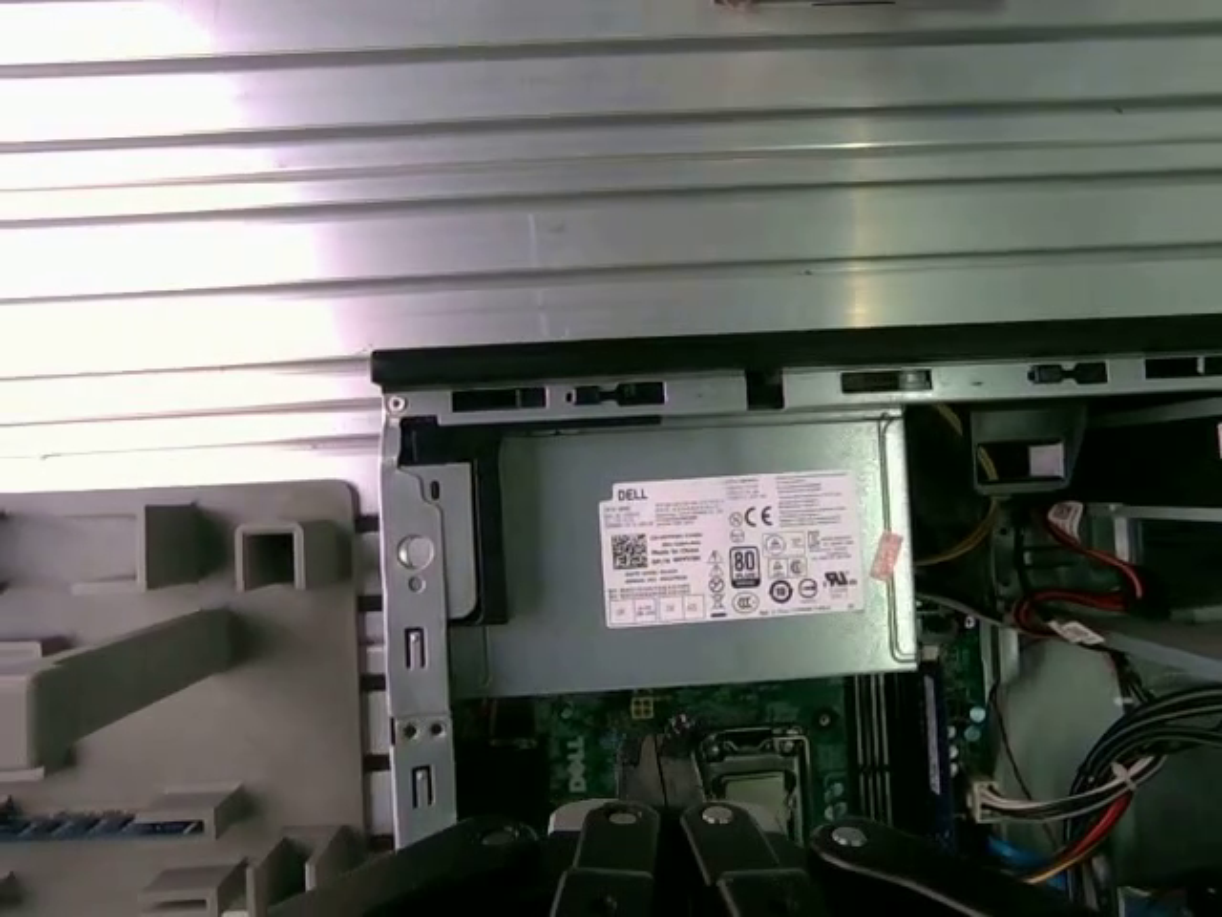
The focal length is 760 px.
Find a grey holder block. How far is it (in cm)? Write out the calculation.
Pixel: (302, 554)
Edges: (235, 559), (347, 553)
Apparent size = √((347 − 235)² + (559 − 553)²) = 112 px
Physical size ≈ 5.3 cm
Distance from the camera = focal length × physical size ÷ apparent size = 760 × 5.3 ÷ 112 = 36.0 cm
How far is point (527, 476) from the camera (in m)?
0.223
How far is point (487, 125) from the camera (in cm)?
38.6
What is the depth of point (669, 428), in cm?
22.5
